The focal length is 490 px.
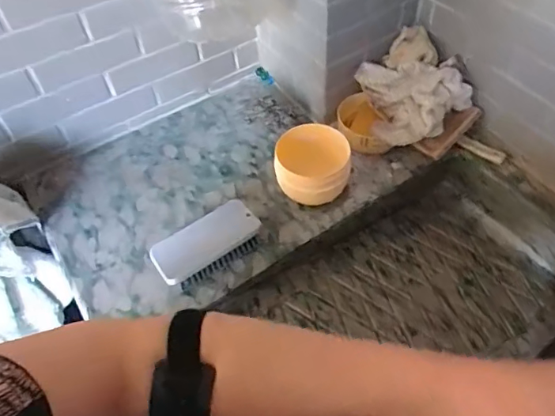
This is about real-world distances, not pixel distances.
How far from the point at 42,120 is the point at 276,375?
0.563 meters

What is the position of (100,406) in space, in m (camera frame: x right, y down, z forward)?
(-0.105, 0.117, 0.304)

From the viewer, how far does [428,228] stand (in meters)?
0.791

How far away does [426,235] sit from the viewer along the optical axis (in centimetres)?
79.1

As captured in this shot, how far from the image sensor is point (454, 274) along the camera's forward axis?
0.783m

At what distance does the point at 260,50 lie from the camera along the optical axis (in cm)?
83.2

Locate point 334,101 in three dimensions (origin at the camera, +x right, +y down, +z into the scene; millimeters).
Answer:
(90, -169, 765)

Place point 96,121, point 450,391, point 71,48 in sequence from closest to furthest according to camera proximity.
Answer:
point 450,391 < point 71,48 < point 96,121

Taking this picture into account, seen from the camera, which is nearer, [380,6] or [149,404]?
[149,404]

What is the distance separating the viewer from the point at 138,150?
76.7cm

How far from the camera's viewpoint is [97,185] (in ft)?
2.372

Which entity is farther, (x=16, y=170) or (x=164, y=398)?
(x=16, y=170)

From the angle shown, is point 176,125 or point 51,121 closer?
point 51,121

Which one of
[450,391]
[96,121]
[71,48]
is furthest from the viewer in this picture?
[96,121]

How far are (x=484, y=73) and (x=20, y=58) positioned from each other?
0.639 metres

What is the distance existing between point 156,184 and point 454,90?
456 mm

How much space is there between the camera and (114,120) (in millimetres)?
760

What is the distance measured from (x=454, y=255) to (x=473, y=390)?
53.6 cm

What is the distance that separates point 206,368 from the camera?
30.6 centimetres

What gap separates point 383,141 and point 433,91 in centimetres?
10.2

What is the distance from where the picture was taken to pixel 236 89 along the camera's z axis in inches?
33.65

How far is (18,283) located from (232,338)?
48.2 centimetres

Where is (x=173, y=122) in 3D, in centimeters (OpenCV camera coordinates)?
(-16.9, -14.0, 80.3)
